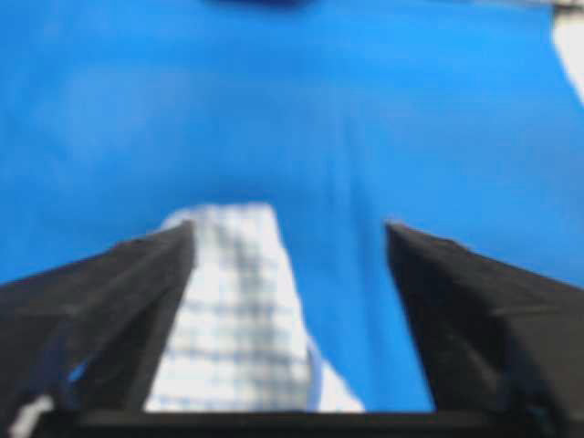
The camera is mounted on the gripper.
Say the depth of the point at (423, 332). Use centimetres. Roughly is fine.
14 cm
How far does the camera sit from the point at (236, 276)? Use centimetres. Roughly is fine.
35 cm
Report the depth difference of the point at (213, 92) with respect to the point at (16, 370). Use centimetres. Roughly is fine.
42 cm
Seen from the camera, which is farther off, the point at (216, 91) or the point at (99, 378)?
the point at (216, 91)
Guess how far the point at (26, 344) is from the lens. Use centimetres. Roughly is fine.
9 cm
